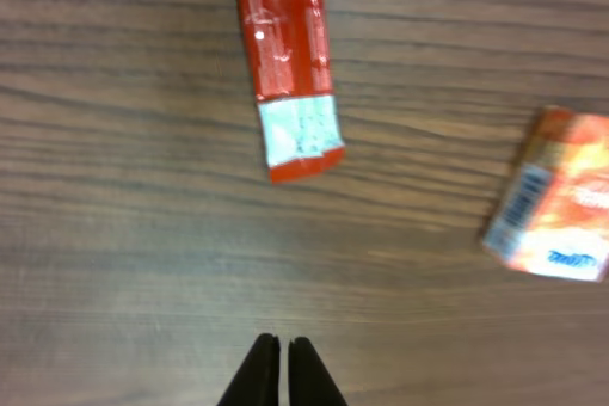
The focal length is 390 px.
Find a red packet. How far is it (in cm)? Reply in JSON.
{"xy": [290, 82], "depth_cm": 14.8}
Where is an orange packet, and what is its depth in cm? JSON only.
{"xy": [578, 196], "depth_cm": 16.7}
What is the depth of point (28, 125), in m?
0.147
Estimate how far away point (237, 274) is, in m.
0.189
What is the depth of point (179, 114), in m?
0.153
